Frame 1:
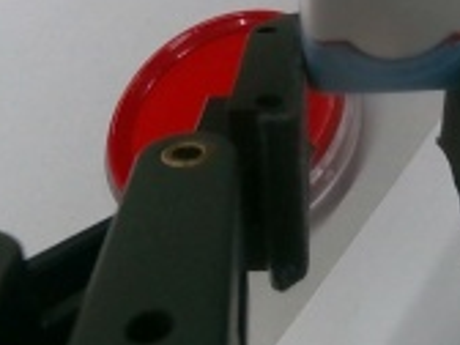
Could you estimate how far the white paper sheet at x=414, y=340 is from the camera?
138 mm
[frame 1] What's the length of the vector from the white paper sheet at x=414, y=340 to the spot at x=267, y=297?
41 mm
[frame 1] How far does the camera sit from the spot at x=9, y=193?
223 mm
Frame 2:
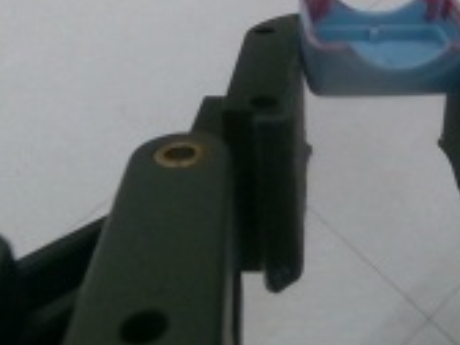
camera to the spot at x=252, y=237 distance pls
88 mm
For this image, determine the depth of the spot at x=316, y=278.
159 mm
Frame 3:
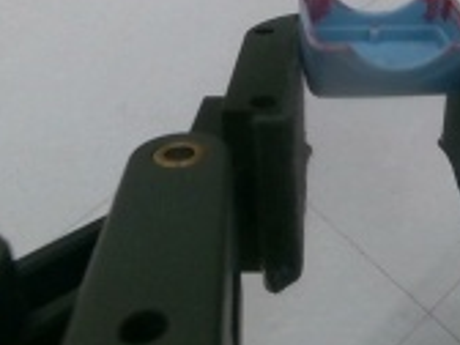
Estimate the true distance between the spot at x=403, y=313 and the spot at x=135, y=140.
102 mm
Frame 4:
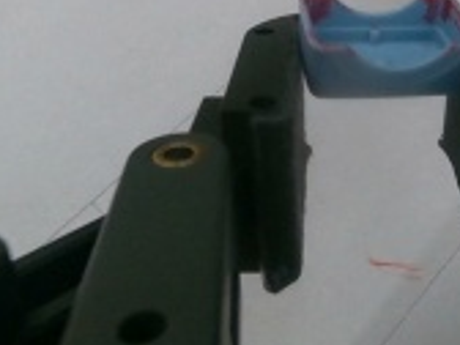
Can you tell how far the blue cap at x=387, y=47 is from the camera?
78 mm
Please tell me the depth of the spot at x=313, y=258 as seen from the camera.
157 mm
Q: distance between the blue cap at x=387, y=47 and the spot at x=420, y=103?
102 mm
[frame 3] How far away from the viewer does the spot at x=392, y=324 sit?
146 mm
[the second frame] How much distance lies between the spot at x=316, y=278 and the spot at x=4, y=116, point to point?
128 mm
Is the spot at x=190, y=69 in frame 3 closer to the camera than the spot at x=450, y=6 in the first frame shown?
no
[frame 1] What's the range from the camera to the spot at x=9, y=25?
279 mm
